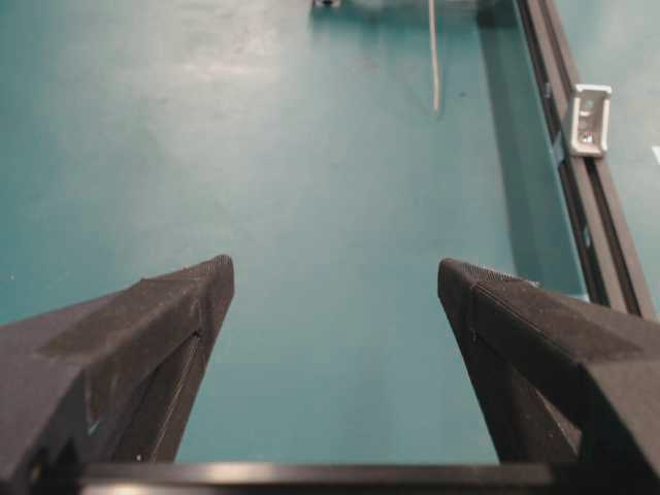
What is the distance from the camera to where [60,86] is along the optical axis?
465 millimetres

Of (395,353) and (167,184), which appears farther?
(167,184)

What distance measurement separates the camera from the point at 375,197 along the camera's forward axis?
0.39m

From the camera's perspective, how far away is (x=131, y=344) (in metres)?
0.10

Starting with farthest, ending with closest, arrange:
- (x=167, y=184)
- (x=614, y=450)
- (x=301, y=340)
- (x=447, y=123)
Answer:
1. (x=447, y=123)
2. (x=167, y=184)
3. (x=301, y=340)
4. (x=614, y=450)

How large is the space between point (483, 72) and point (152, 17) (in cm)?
26.8

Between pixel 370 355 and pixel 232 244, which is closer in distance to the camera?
pixel 370 355

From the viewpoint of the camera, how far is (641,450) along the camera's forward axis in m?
0.08

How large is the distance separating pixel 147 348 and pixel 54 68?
1.414ft

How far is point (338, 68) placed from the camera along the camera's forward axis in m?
0.48

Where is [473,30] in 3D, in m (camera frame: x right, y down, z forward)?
(0.124, -0.170, 0.523)

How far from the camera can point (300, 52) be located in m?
0.50

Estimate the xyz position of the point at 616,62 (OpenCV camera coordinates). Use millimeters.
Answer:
(225, -138, 495)

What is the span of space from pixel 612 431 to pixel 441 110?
38.8 centimetres

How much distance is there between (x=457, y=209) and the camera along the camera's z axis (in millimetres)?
386

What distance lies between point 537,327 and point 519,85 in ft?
1.33

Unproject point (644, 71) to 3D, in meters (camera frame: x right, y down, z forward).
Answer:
(0.243, -0.129, 0.487)

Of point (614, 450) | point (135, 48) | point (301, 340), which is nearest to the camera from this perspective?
point (614, 450)

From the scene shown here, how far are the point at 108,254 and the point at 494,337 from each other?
0.28 metres

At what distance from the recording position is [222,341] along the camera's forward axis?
0.32 m

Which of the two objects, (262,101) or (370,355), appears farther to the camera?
(262,101)

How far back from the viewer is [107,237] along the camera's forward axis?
36.7 cm

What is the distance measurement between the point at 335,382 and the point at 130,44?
0.33 meters
